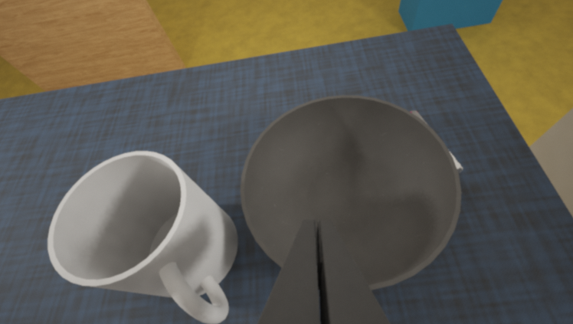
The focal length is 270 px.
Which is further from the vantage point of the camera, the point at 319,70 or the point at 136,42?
the point at 136,42

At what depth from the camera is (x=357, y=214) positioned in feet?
0.756

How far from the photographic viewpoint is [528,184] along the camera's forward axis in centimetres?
22.3

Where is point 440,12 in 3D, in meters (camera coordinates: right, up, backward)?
(0.719, 0.694, -1.247)

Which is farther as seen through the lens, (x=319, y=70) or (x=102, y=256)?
(x=319, y=70)

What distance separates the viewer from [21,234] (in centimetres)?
28.0

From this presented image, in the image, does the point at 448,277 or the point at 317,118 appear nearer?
the point at 448,277

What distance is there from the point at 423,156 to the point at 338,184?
7.5 centimetres

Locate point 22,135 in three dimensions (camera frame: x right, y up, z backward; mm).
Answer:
(-329, 33, -356)

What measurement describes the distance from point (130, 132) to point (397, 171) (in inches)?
11.85

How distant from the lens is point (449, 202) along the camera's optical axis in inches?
7.39

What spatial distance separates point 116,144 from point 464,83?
397mm

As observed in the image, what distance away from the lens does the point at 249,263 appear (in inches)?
8.98

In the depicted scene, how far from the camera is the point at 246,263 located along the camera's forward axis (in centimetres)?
22.9

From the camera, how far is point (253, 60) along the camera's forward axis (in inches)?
14.23

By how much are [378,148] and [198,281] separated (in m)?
0.187

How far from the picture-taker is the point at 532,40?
1212 mm
